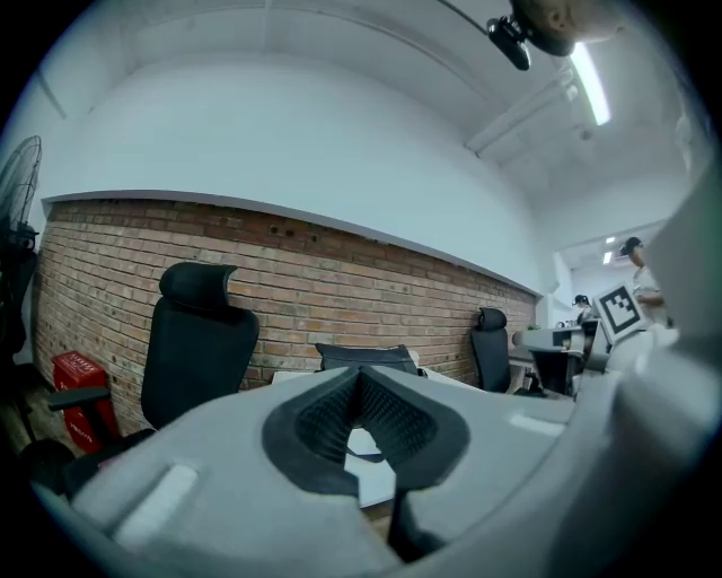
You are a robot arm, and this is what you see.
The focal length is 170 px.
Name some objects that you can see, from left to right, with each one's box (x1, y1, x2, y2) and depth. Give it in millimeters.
black office chair: [316, 343, 425, 376]; 420 mm
black office chair: [470, 307, 544, 396]; 1018 mm

